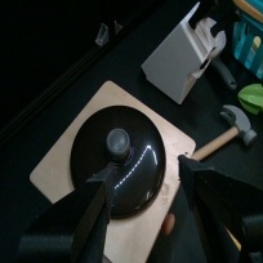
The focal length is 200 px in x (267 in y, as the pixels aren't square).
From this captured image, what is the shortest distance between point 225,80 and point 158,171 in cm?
28.9

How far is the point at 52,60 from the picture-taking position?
1.419 feet

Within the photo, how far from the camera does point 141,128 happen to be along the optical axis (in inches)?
10.84

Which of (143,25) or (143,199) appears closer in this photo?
(143,199)

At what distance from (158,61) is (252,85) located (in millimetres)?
209

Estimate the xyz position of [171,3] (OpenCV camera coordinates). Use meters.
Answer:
(0.121, -0.285, 0.595)

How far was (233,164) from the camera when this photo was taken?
38.0cm

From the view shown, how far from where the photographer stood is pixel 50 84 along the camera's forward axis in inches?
17.69

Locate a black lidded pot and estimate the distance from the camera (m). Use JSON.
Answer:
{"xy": [123, 164], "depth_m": 0.247}

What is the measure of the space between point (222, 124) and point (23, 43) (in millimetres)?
404

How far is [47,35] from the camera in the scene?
403 millimetres

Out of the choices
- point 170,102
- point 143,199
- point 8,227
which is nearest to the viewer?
point 143,199

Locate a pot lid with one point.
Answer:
[112, 177]

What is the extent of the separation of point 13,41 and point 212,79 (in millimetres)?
410

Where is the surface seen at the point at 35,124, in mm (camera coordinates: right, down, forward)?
(-195, -11, 422)

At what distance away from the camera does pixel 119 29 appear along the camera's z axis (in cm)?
52.4

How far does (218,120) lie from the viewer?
1.388 feet

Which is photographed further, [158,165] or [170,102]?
[170,102]

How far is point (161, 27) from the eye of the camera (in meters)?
0.55
